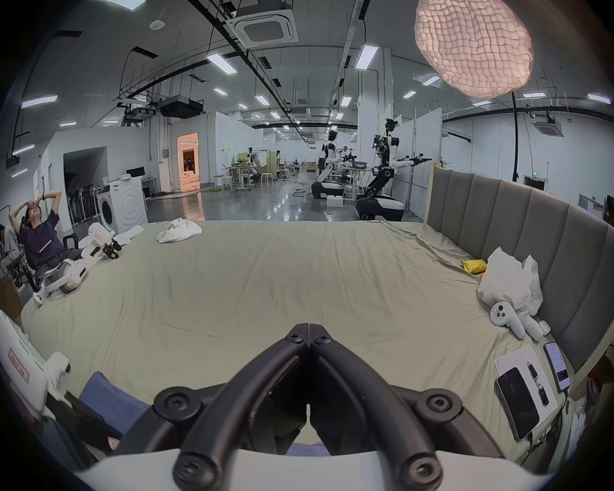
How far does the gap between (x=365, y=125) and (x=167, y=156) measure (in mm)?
7144

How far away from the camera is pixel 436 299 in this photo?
420mm

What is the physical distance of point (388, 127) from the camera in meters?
2.16

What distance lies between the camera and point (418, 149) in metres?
2.58

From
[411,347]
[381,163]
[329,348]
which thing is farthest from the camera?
[381,163]

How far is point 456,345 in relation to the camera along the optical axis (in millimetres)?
281

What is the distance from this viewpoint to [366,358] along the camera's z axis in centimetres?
29.2

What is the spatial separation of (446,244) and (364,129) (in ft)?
18.09

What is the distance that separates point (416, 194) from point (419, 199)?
0.487 ft

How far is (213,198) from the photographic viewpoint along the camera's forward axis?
4.53 meters

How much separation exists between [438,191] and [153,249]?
1.46 metres

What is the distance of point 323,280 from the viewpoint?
521 millimetres

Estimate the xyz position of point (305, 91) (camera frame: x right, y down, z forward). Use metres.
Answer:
(-0.101, -5.923, 5.737)

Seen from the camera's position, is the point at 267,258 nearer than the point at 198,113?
Yes

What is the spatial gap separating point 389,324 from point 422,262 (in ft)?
1.15

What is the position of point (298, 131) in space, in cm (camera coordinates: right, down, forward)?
(-33.9, -417.2, 618.0)

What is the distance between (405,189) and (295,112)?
550.0 centimetres

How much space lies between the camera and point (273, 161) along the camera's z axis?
247.55 inches

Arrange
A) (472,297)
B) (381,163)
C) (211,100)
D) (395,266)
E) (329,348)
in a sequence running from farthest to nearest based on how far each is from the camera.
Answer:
(211,100) > (381,163) > (395,266) > (472,297) > (329,348)

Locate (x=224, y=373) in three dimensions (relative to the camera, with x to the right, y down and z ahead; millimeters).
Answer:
(-140, 216, 254)

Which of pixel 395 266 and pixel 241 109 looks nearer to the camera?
pixel 395 266

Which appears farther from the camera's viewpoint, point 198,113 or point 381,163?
point 198,113

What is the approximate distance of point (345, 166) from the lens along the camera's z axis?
12.555 feet
